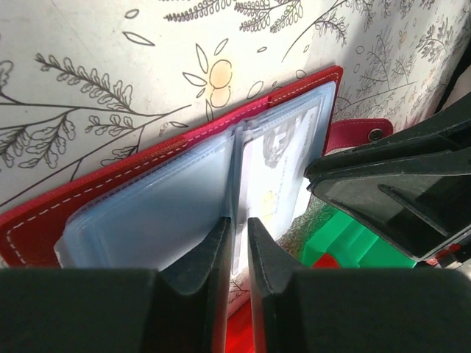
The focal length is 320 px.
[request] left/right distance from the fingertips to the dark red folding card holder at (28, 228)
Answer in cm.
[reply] 5.4 cm to the left
